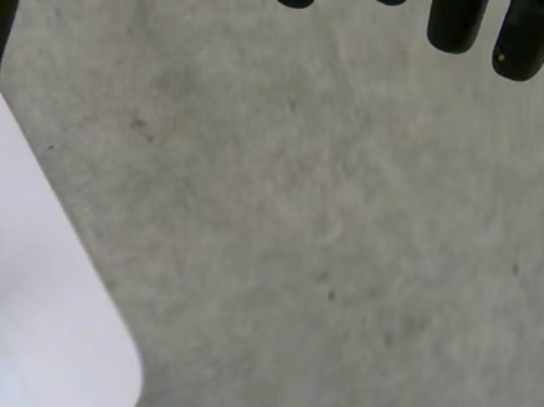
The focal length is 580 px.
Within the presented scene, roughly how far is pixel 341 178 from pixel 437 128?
98 mm

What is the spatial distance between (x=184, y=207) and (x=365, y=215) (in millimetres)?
175

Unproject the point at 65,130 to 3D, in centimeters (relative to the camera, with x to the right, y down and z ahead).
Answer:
(-19.8, -7.0, 55.7)

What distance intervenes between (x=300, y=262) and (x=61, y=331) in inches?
8.99

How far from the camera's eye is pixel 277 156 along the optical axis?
1.800 ft

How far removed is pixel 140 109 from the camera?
547 mm

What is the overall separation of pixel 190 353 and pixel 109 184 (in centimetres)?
19.4

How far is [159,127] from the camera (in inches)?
21.64

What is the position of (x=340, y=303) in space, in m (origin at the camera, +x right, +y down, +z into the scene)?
(0.068, 0.100, 0.579)

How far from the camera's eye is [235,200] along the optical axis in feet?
1.843

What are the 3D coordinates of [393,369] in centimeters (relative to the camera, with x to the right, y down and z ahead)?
(12.5, 17.1, 59.2)

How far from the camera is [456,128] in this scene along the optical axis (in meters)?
0.529

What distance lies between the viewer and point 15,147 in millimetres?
537

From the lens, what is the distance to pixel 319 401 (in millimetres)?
608

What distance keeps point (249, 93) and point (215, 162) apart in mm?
73

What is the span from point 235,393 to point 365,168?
0.275 meters

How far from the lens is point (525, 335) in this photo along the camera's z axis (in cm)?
57.2

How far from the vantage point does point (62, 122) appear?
556mm
